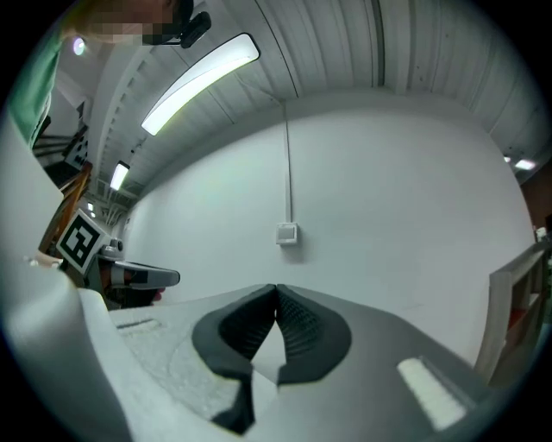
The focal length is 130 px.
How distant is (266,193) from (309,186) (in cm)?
22.8

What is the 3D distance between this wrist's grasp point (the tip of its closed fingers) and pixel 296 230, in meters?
0.410

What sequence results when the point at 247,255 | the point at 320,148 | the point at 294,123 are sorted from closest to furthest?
the point at 247,255 → the point at 320,148 → the point at 294,123

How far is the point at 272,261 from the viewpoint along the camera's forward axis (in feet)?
1.799

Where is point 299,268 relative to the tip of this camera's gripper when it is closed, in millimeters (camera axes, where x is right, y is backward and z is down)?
(98, -391, 138)

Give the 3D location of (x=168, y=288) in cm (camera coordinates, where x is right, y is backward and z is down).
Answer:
(-83.6, -76.4, 52.9)

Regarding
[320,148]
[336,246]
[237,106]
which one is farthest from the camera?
[237,106]

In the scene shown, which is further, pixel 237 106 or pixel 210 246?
pixel 237 106

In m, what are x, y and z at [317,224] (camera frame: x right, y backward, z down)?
(0.171, -0.529, 0.016)

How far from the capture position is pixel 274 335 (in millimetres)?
432

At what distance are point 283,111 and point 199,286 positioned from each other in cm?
143.7

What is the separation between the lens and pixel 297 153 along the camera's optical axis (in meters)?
0.698

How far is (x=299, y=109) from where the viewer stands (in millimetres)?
859

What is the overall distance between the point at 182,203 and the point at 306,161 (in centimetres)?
108.6

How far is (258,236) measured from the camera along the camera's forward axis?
61.4cm

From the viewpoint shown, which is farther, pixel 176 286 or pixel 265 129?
pixel 265 129

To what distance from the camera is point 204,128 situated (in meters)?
1.226

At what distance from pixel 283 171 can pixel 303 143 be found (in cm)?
22.7

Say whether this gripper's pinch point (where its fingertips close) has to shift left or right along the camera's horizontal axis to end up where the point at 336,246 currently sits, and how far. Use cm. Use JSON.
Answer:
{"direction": "right", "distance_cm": 23.8}

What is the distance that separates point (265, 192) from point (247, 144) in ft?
1.736

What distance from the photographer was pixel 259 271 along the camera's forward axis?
555 mm

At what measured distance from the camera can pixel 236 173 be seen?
839mm

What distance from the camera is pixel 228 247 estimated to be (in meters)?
0.660

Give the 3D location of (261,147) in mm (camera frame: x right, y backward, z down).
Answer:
(-106, -837, -511)

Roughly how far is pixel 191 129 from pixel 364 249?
1.975 m

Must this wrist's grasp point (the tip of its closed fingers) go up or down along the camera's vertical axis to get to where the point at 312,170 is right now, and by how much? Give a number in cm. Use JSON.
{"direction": "up", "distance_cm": 30.5}

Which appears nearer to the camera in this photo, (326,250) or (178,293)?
(326,250)
